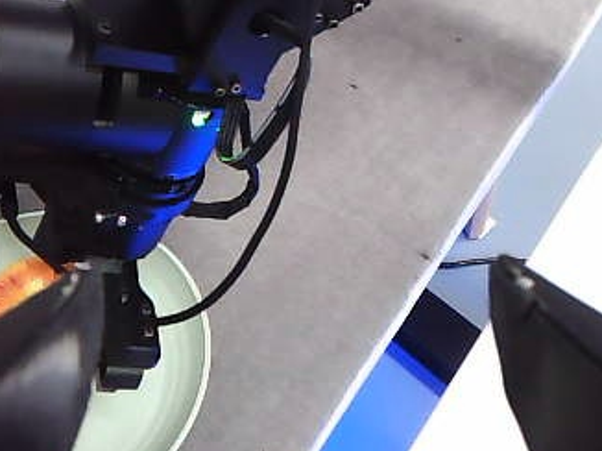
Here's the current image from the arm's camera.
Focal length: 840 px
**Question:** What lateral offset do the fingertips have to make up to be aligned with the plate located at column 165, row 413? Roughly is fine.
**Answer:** Left: 3 in

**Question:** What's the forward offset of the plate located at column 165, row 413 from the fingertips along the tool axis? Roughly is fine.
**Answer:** 11 in

